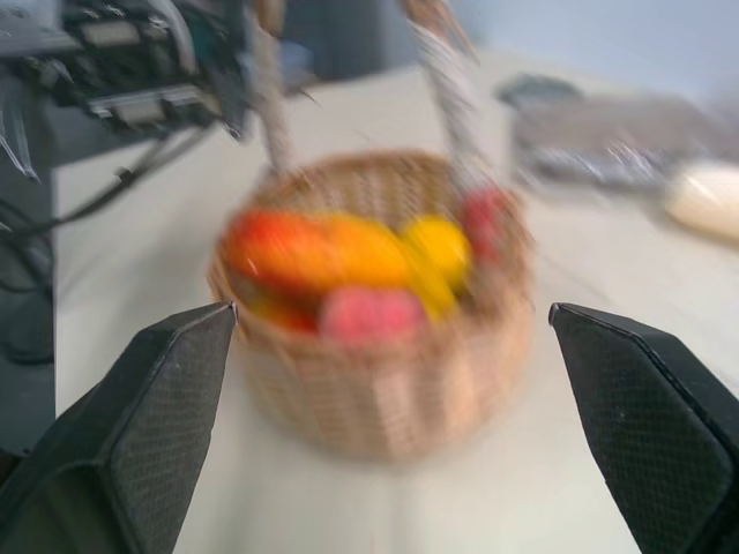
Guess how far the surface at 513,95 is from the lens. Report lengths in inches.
25.8 inches
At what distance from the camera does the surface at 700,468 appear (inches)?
2.3 inches
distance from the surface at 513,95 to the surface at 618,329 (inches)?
26.0 inches
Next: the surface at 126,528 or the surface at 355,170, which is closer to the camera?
The surface at 126,528
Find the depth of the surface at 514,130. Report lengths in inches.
22.9 inches
